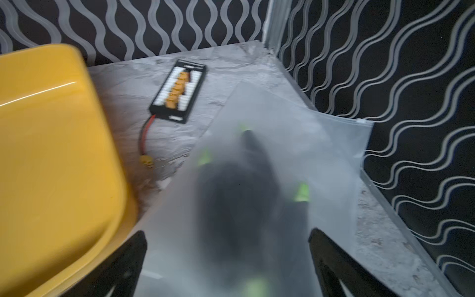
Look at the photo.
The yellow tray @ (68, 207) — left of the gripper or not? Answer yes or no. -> Yes
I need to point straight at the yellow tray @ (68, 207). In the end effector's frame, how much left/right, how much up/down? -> Left by 8.2 in, down by 2.9 in
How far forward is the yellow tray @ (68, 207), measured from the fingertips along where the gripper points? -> 3.6 in
